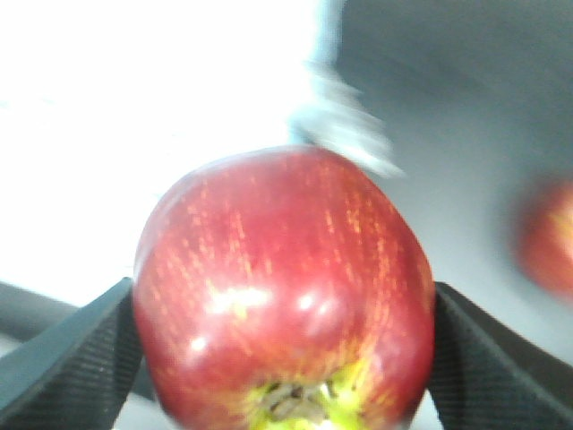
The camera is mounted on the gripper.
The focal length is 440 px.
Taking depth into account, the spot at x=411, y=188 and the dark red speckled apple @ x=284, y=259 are 279 millimetres apart.
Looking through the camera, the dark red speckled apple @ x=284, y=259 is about 86 millimetres away.
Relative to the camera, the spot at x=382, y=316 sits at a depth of 93 millimetres.
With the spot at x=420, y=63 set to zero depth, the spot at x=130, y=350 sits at -260 millimetres.
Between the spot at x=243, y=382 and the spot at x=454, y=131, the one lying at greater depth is the spot at x=454, y=131.
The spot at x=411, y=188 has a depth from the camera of 348 millimetres.
